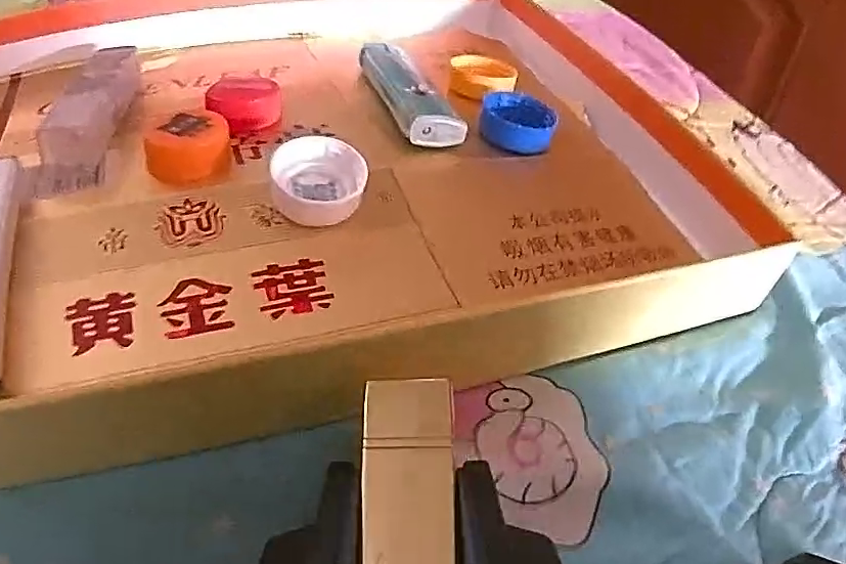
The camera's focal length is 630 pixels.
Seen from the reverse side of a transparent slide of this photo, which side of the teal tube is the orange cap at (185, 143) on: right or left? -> right
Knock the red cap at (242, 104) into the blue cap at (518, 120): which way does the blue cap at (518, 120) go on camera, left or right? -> right
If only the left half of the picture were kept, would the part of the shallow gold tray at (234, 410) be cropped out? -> no
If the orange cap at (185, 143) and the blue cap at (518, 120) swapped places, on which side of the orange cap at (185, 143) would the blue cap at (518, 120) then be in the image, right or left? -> left
